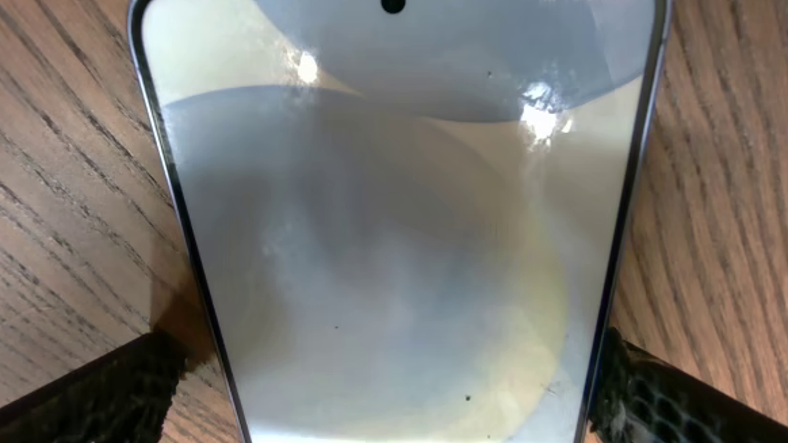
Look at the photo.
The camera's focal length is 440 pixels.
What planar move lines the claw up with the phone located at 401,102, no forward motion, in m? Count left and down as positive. [-0.003, -0.056]
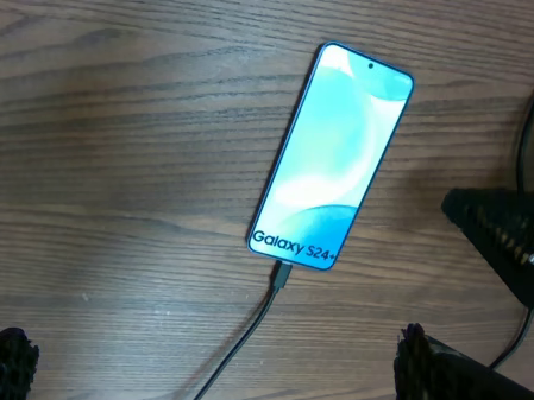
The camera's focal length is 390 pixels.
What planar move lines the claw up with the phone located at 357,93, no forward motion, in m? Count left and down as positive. [-0.098, -0.030]
